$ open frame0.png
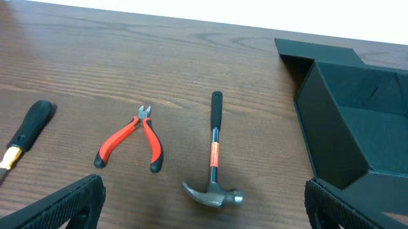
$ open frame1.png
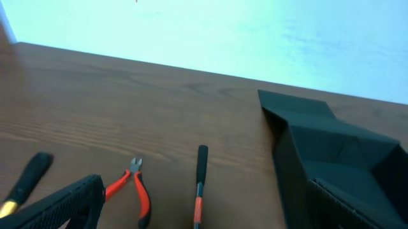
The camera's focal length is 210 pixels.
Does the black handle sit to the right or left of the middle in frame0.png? Left
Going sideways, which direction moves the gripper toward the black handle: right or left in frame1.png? Left
